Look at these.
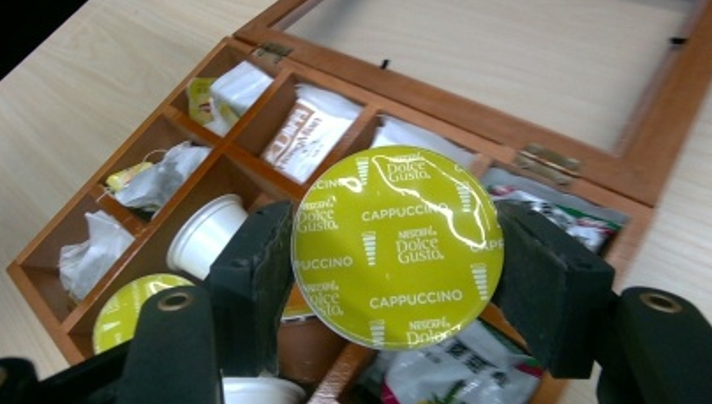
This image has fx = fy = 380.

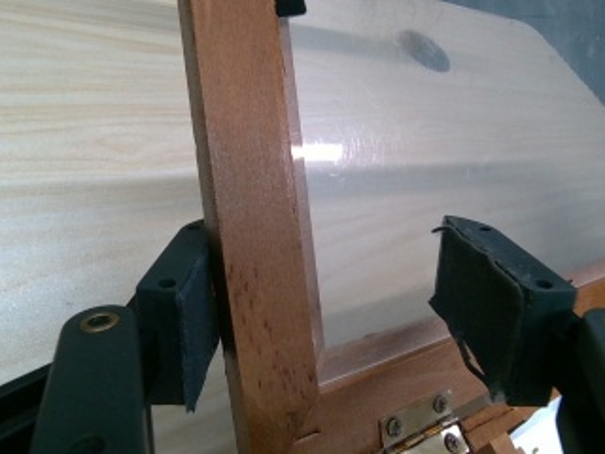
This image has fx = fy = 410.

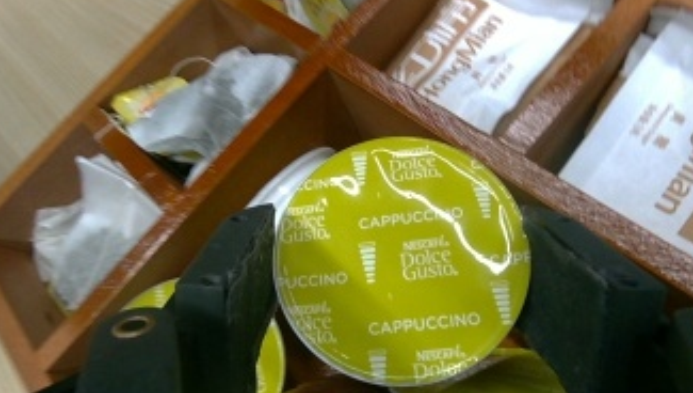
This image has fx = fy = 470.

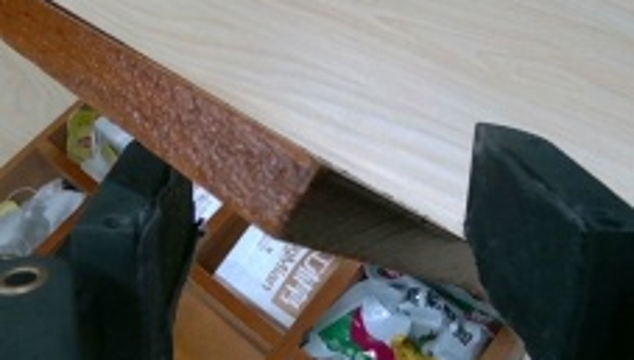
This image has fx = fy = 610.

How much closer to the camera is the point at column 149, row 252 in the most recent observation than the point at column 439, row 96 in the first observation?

0.125 m

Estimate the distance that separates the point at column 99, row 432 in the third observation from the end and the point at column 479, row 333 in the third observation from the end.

0.071 m

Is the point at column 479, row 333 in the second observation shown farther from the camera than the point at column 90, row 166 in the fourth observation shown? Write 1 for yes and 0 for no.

0

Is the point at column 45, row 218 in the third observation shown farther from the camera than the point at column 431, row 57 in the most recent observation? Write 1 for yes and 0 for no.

0

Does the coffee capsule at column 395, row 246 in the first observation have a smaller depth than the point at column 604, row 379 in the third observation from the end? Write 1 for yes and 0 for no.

0

